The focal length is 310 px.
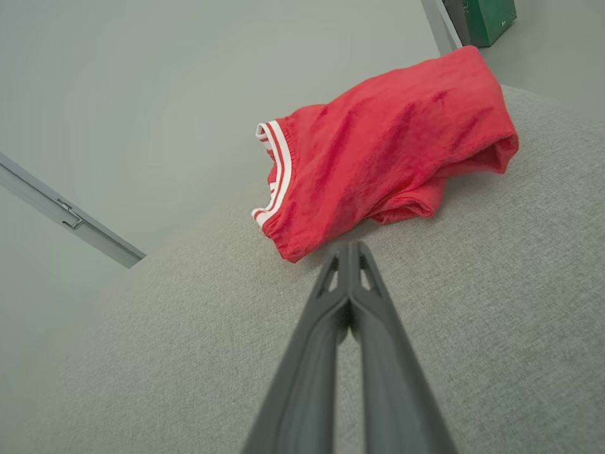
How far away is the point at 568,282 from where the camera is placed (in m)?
0.14

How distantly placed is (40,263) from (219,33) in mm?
745

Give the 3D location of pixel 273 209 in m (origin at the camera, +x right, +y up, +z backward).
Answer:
(-0.022, 0.013, -0.251)

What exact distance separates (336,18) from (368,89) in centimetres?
45.2

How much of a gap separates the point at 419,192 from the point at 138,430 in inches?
10.95

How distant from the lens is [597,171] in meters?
0.15

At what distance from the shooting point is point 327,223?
0.717 feet

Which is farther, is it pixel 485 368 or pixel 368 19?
pixel 368 19

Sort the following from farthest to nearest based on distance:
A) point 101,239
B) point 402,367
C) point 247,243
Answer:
point 101,239
point 247,243
point 402,367

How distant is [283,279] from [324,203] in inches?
2.82

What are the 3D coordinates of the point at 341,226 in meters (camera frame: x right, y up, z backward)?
(0.028, 0.000, -0.221)

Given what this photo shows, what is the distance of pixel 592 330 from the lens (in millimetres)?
121

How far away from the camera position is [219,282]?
0.30m

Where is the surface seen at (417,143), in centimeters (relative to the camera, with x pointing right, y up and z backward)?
(7.3, 5.3, -19.2)

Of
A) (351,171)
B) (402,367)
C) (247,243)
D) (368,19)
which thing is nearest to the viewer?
(402,367)

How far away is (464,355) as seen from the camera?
0.484 feet

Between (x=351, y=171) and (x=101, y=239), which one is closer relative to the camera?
(x=351, y=171)

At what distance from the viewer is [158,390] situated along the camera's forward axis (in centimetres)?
26.5

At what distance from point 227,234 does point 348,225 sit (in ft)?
0.60

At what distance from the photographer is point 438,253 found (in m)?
0.18

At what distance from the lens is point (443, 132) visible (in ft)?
0.59

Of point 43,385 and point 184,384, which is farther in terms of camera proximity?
point 43,385

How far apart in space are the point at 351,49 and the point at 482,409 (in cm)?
64.9
